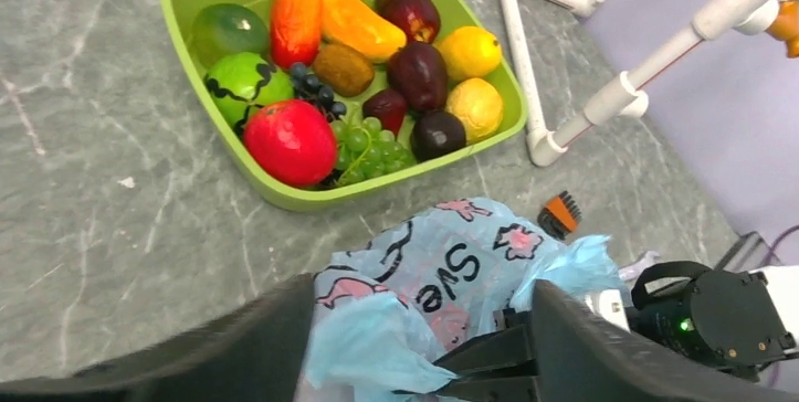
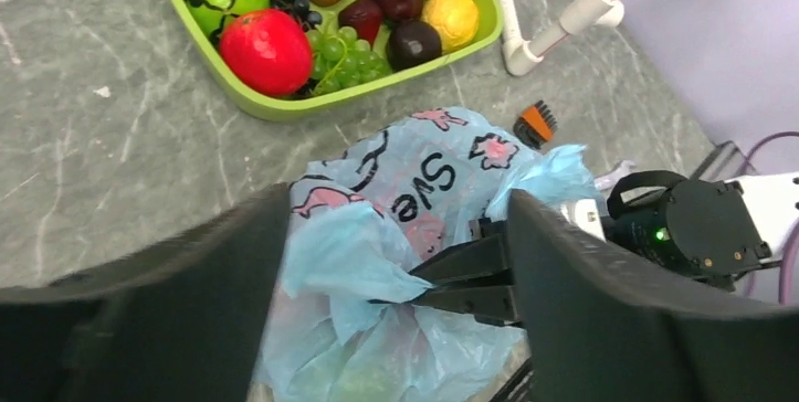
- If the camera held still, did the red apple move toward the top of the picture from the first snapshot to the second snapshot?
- yes
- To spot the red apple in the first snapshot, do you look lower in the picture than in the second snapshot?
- yes
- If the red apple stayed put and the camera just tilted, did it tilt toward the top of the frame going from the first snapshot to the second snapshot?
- no
